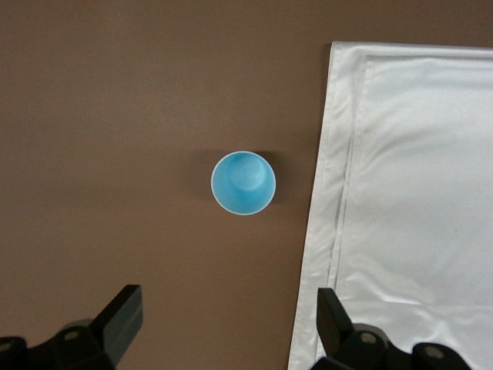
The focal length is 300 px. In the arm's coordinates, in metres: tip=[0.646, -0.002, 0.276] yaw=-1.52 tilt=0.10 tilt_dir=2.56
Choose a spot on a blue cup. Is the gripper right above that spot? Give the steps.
Blue cup: at (243, 177)
Where the gripper would land: (251, 206)
Error right in the picture ≈ -0.013 m
Error up in the picture ≈ 0.031 m
Picture right, in the arm's axes = (cos(yaw), sin(yaw)) = (cos(-1.52), sin(-1.52)) = (0.051, -0.999)
Picture up, in the arm's axes = (-sin(yaw), cos(yaw)) = (0.999, 0.051)
Move = error right * picture right + error up * picture up = -0.013 * (0.051, -0.999) + 0.031 * (0.999, 0.051) = (0.030, 0.015) m
Target = tip + move = (0.646, -0.002) + (0.030, 0.015) = (0.676, 0.013) m
Length of the move = sqrt(0.030^2 + 0.015^2) = 0.034 m
Lined up (within 0.02 m)? 0.034 >= 0.02, so no
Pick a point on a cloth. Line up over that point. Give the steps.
Cloth: at (399, 233)
Where the gripper would land: (251, 206)
Error right in the picture ≈ 0.213 m
Error up in the picture ≈ -0.053 m
Picture right, in the arm's axes = (cos(yaw), sin(yaw)) = (cos(-1.52), sin(-1.52)) = (0.051, -0.999)
Picture up, in the arm's axes = (-sin(yaw), cos(yaw)) = (0.999, 0.051)
Move = error right * picture right + error up * picture up = 0.213 * (0.051, -0.999) + (-0.053) * (0.999, 0.051) = (-0.042, -0.215) m
Target = tip + move = (0.646, -0.002) + (-0.042, -0.215) = (0.604, -0.217) m
Length of the move = sqrt((-0.042)^2 + (-0.215)^2) = 0.219 m
Lined up before the move (within 0.02 m)? 0.219 >= 0.02, so no
